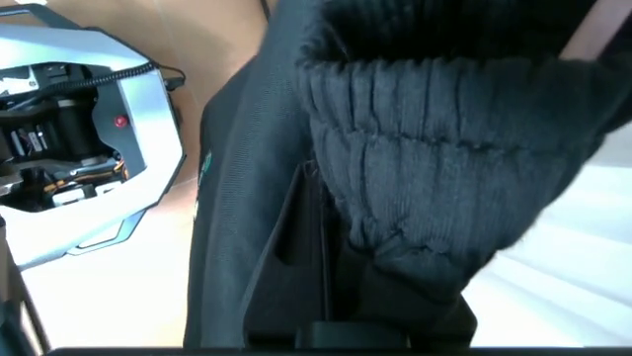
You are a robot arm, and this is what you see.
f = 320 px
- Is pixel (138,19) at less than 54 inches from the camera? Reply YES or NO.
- YES
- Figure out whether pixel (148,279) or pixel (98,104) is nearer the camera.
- Pixel (98,104)
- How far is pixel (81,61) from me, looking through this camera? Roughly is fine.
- Around 29 inches
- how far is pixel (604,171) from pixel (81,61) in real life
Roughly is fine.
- Around 52 inches
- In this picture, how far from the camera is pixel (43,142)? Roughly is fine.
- Around 29 inches
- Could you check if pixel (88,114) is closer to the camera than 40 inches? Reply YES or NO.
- YES
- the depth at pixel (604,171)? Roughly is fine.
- Around 32 inches
